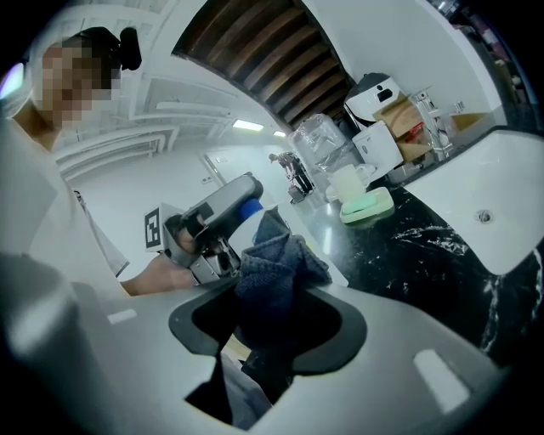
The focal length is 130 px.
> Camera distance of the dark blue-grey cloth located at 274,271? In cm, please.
7.6 cm
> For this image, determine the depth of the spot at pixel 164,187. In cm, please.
143.7 cm
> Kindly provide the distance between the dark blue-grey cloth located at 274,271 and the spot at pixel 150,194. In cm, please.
195.8 cm
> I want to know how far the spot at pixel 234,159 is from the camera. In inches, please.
101.7 in
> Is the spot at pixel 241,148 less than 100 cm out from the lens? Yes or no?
No
